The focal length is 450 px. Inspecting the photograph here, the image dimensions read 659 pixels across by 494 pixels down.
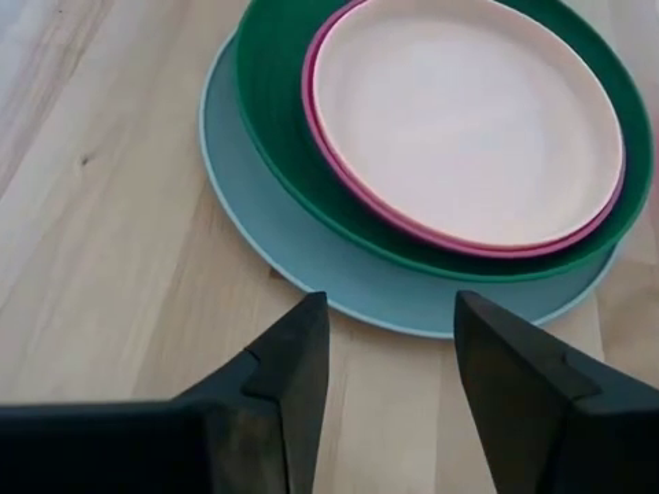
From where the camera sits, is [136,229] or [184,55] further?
[184,55]

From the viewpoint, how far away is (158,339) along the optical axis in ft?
0.67

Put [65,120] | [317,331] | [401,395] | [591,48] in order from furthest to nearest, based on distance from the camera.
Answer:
[591,48] > [65,120] > [401,395] > [317,331]

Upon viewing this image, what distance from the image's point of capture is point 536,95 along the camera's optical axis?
0.878 ft

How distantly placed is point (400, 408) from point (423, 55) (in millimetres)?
207

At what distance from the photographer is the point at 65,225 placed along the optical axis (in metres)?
0.22

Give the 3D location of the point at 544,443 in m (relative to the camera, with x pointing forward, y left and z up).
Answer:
(0.066, -0.032, -0.030)

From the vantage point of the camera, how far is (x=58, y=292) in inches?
8.19

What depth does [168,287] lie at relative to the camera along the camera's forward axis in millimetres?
216

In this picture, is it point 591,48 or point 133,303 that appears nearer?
point 133,303

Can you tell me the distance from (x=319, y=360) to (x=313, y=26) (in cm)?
24.2

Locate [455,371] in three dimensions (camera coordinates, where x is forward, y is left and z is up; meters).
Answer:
(0.218, -0.062, -0.061)

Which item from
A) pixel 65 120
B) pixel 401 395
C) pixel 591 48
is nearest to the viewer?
pixel 401 395

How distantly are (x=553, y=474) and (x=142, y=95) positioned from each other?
0.27m

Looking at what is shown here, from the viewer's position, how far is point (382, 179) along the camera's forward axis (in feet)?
0.75

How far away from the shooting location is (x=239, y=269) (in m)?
0.23

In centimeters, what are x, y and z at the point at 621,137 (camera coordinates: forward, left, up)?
(24.4, -16.4, 6.1)

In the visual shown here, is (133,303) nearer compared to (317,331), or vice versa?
(317,331)

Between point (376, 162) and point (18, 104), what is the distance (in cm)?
19.6

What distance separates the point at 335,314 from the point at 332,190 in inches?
2.41

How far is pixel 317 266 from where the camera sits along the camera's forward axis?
0.722ft

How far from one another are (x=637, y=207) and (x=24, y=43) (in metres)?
0.35

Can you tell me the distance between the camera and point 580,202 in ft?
0.74
